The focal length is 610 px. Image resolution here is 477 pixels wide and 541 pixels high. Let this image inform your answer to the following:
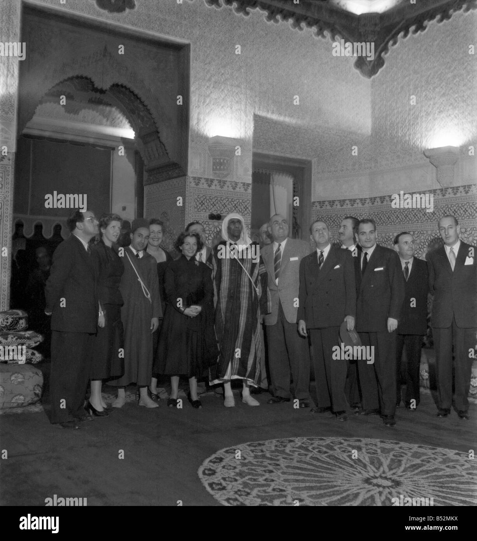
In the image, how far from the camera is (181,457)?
3477 millimetres

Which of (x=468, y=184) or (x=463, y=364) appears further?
(x=468, y=184)

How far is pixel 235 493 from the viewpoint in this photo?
289 cm

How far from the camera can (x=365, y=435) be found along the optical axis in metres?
4.07

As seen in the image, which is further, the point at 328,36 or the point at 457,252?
the point at 328,36

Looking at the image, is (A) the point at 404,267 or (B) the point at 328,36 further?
(B) the point at 328,36

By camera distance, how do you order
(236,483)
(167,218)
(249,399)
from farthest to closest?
1. (167,218)
2. (249,399)
3. (236,483)

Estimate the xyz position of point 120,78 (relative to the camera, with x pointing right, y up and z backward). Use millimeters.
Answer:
(-1215, 1983, -6328)

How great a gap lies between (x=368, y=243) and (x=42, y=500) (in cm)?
304

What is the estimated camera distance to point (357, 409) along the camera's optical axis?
15.8 ft

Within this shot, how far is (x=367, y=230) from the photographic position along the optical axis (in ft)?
15.5

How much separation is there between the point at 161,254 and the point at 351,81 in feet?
12.8

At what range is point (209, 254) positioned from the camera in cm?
560

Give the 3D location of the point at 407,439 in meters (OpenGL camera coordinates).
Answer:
(1.10, -1.10, -4.00)

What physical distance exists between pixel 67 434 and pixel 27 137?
5.66 metres

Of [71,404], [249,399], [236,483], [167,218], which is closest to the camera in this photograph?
[236,483]

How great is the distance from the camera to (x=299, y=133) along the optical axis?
7.62 metres

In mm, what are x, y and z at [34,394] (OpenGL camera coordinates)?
(-1574, -959, -4727)

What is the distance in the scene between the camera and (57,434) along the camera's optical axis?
13.0 feet

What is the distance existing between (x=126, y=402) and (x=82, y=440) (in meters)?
1.28

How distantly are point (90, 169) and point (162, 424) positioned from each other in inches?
219

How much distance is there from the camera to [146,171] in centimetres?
719

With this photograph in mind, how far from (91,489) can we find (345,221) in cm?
306
